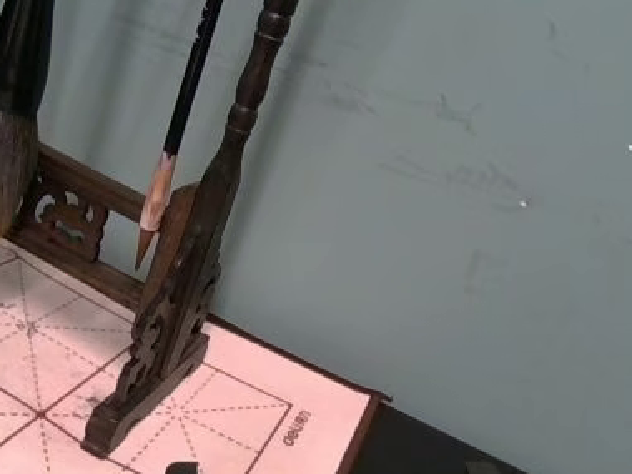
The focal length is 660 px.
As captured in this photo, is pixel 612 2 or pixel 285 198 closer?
pixel 612 2

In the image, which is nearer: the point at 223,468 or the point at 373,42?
the point at 223,468

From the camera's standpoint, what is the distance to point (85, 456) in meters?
0.296

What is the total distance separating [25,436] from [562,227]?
30.1cm

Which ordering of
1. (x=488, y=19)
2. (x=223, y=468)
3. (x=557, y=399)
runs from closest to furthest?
1. (x=223, y=468)
2. (x=488, y=19)
3. (x=557, y=399)

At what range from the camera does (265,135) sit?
0.409 meters

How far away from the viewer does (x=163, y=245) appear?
0.307m

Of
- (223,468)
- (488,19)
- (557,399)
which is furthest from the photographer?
(557,399)

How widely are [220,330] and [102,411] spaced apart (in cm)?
13.7

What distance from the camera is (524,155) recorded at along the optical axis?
0.370m

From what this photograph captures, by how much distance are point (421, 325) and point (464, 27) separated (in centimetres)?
17.7

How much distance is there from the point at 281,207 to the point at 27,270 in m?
0.165

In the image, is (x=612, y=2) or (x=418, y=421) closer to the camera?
(x=612, y=2)

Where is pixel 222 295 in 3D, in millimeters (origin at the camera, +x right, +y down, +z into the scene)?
(-64, 40, 446)

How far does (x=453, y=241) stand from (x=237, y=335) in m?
0.151

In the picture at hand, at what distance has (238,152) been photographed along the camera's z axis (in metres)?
0.290

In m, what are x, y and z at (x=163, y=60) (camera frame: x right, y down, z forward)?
(-0.095, -0.110, 0.413)

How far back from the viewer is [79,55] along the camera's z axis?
1.400ft

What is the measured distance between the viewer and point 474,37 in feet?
1.184

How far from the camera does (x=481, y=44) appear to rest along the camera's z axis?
0.361 meters

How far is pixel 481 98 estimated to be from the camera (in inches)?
14.49

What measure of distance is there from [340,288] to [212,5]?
0.209 m

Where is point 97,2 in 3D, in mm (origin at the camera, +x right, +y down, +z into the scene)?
(-137, -146, 414)
